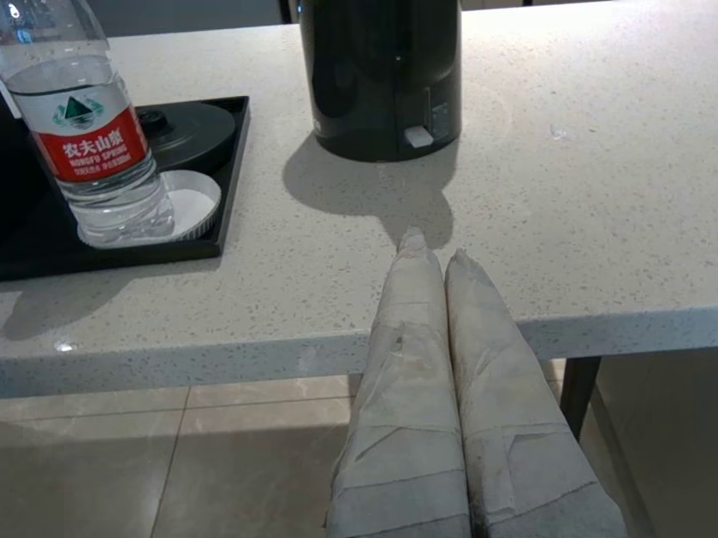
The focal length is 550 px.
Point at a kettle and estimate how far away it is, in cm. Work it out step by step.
Pixel: (382, 77)
Endpoints: (308, 81), (460, 81)
Size in pixels = 460 - 308 = 152 px
Actual size: about 11.4 cm
Depth = focal length * actual size / size in pixels = 550 * 11.4 / 152 = 41.2 cm
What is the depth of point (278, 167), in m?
0.430
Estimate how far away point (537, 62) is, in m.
0.526
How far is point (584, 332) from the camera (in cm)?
29.8
